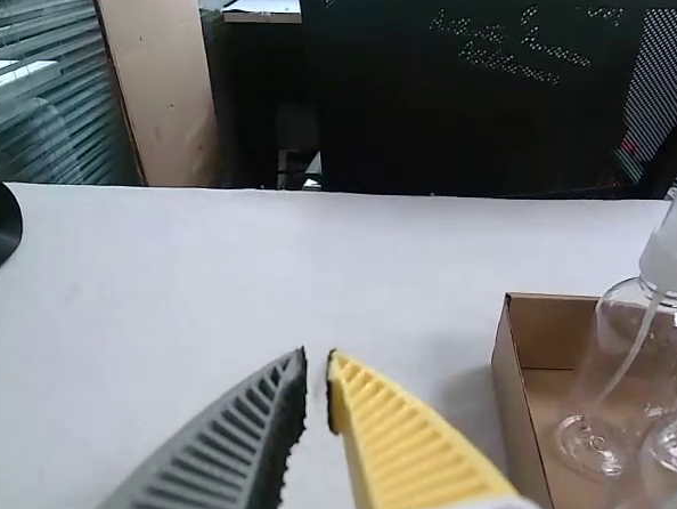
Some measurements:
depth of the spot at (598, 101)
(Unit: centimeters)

About 47.5 centimeters.

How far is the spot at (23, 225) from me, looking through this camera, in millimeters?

About 364 millimeters.

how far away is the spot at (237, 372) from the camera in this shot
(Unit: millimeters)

About 267 millimeters.

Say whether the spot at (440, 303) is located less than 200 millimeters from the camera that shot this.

Nope.

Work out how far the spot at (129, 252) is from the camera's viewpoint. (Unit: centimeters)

About 33.4 centimeters.

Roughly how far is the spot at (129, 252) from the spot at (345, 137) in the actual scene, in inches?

About 9.6 inches.

